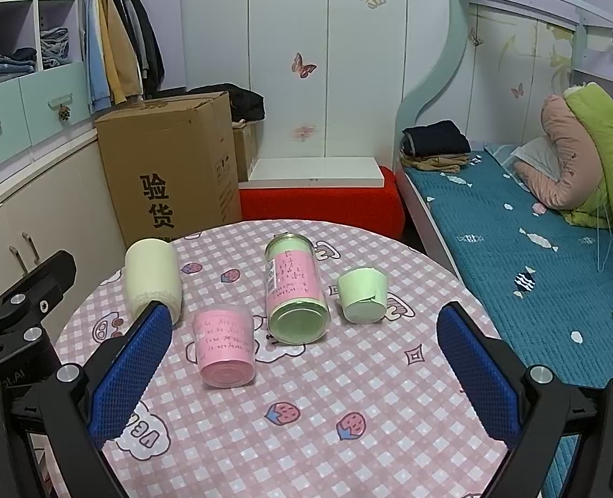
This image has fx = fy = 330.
pink cup pixel = [225, 344]
the surface at [466, 127] camera depth (cm) = 160
the teal mattress near [545, 266] depth from viewpoint (cm) = 87
cream cup position in the image = [151, 279]
small green cup pixel = [362, 296]
3D distance between the surface at [294, 159] and the surface at [439, 67] (cm) = 91
